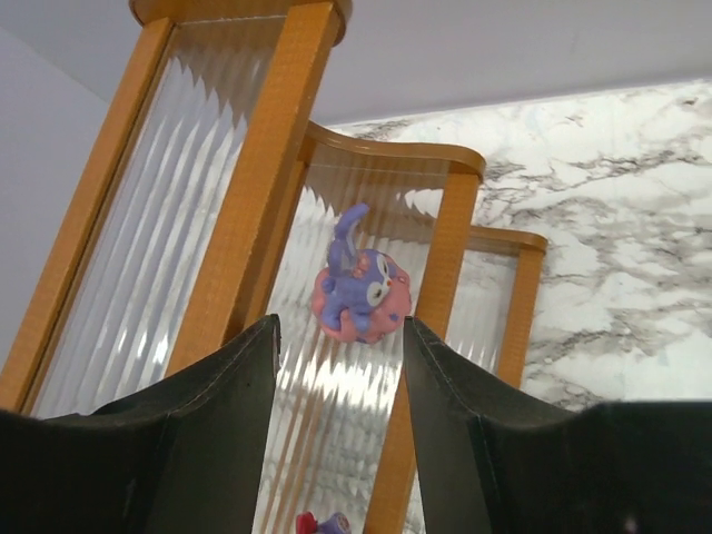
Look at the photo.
Depth reading at point <51, 25>? (Unit: meters) Answer in a sentence.
Answer:
Seen from the camera, point <51, 25> lies at a depth of 0.422 metres.
How far apart, point to point, are the purple toy near <362, 292> and the shelf near <284, 156>? (Unit: meters) Answer in a sentence.
Answer:
The distance from the purple toy near <362, 292> to the shelf near <284, 156> is 0.096 metres.
Which is closer to the camera if you compare the purple toy near <362, 292> and the shelf near <284, 156>? Answer in a sentence.
Answer:
Of the shelf near <284, 156> and the purple toy near <362, 292>, the one nearer the lens is the shelf.
Distance from camera to point <405, 493>: does it exceed 0.1 metres? True or false?
Answer:
True.
Pick the nearer of point <249, 45> and point <663, 62>. Answer in a sentence.
Answer:
Looking at point <249, 45> and point <663, 62>, the camera sits closer to point <249, 45>.
